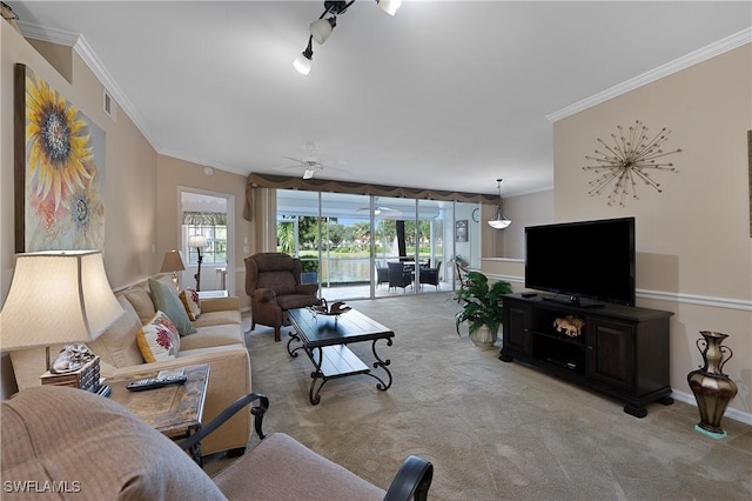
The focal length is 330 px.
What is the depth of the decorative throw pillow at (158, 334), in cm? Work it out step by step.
Opposite edges: (158, 311), (158, 361)
Actual size parallel to the image plane ~ 31.1 cm
Apparent size = 361 - 311 = 50 px
Distance from the camera = focal length * actual size / apparent size = 330 * 31.1 / 50 = 205.3 cm
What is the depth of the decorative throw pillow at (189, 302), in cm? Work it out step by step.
Opposite edges: (184, 289), (198, 317)
Actual size parallel to the image plane ~ 32.9 cm
Apparent size = sqrt((198 - 184)**2 + (317 - 289)**2) = 31 px
Distance from the camera = focal length * actual size / apparent size = 330 * 32.9 / 31 = 350.2 cm
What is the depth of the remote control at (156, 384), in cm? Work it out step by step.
Opposite edges: (126, 387), (187, 378)
Actual size parallel to the image plane ~ 28.5 cm
Apparent size = sqrt((187 - 126)**2 + (387 - 378)**2) = 62 px
Distance from the camera = focal length * actual size / apparent size = 330 * 28.5 / 62 = 151.7 cm
